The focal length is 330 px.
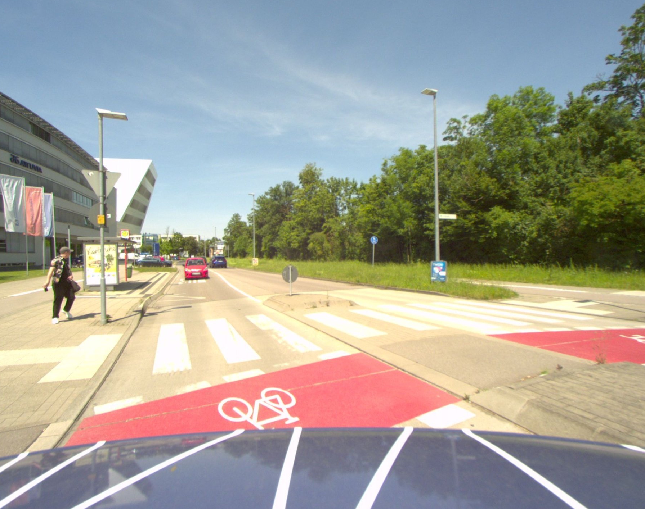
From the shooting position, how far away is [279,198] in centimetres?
6842

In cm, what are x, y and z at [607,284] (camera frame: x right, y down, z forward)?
(1153, 125, 1426)

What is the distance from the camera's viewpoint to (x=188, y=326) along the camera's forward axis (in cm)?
793

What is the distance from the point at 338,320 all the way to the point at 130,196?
81721 mm

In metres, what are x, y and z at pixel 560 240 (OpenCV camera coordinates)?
(13.19, -0.74, 19.47)

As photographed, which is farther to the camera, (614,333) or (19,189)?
(19,189)

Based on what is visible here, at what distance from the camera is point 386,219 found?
30685mm

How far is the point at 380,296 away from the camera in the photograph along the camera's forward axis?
45.4 feet

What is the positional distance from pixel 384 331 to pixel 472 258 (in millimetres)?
22257

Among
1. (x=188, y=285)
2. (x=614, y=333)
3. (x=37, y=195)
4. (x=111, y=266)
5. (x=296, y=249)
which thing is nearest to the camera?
(x=614, y=333)

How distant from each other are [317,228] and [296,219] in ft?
27.5

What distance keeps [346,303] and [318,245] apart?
3768 cm

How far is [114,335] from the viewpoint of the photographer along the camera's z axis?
6.99 m

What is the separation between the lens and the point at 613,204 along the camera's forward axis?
1597 centimetres

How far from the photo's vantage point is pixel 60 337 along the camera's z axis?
6575mm

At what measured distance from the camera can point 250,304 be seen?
1132 cm

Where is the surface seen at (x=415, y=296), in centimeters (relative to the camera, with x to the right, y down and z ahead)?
(379, 177, 1385)

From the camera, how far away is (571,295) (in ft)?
41.6

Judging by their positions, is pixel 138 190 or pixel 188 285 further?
pixel 138 190

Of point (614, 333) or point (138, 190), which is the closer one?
point (614, 333)

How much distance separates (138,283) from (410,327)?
1743 centimetres

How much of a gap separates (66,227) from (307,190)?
116 ft

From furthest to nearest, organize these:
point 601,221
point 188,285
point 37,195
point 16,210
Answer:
point 37,195, point 16,210, point 188,285, point 601,221
